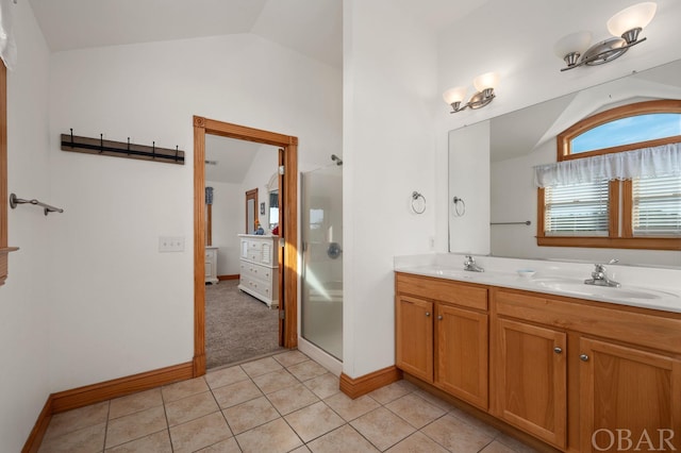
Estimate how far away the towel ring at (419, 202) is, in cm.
251.4
